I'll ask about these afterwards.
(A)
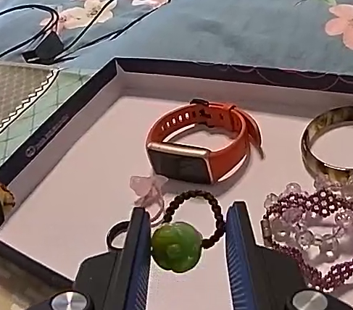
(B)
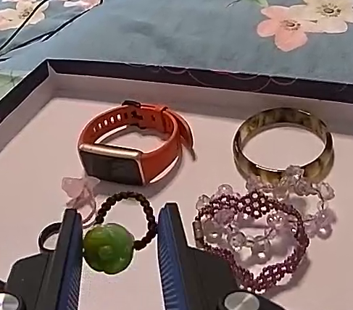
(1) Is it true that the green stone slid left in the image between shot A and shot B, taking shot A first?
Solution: Yes
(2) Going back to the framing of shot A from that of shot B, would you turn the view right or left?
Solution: Left
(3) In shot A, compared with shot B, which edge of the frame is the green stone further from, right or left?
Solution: Left
